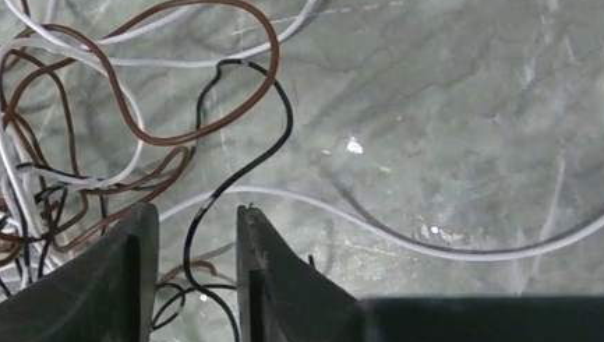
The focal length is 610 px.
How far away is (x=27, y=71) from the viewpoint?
199 mm

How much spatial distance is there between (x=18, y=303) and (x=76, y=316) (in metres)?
0.013

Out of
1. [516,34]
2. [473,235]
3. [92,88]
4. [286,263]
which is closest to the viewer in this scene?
[286,263]

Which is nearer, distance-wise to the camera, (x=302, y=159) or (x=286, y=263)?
(x=286, y=263)

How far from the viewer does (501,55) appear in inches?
6.05

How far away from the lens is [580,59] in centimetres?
14.9

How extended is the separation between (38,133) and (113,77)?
2.18 inches

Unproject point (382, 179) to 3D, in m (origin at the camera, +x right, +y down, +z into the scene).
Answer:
(0.022, 0.002, 0.174)

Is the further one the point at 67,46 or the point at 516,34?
the point at 67,46

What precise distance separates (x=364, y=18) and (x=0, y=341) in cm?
12.4

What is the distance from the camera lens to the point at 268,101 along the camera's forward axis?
176mm

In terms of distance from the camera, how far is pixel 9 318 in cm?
7.5

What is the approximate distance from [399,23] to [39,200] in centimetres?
13.7

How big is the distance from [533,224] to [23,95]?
0.168 meters

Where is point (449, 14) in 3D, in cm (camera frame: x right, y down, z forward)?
(3.6, -3.9, 15.4)

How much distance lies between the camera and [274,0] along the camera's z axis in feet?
0.543

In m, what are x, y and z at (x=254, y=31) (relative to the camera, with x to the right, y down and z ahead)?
(-0.014, -0.040, 0.170)

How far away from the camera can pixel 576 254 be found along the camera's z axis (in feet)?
0.543

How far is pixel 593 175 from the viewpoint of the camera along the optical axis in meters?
0.157

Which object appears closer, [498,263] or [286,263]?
[286,263]

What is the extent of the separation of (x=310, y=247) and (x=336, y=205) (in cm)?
1.7

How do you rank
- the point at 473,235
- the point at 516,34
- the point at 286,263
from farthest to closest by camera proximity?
the point at 473,235, the point at 516,34, the point at 286,263

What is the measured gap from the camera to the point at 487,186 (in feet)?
0.545
